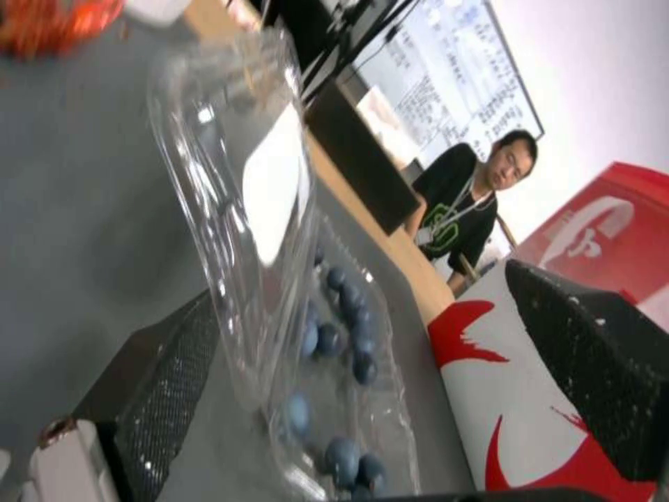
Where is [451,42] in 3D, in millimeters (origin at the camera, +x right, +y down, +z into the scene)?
(865, -1163, 2467)

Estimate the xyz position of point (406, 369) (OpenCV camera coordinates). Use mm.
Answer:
(81, 94, 378)

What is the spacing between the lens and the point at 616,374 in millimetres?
74

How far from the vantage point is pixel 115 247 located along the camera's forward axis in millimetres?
157

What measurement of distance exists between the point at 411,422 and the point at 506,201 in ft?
10.16

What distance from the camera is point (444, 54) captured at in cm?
250.3

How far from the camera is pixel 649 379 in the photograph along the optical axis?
66mm

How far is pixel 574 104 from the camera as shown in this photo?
104.64 inches

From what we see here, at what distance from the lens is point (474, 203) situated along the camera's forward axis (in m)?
1.98

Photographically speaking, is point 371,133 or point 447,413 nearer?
point 447,413

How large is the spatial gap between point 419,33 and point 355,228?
7.659 feet

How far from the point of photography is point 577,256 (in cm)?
37.2

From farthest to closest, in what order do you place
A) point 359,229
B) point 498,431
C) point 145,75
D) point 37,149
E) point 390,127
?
point 390,127
point 359,229
point 498,431
point 145,75
point 37,149

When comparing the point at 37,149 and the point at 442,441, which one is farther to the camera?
the point at 442,441

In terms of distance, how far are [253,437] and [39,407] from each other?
8.6 centimetres

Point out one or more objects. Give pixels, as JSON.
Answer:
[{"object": "lid", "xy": [244, 202]}]

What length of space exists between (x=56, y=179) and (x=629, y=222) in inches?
18.38

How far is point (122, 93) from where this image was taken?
0.713 ft
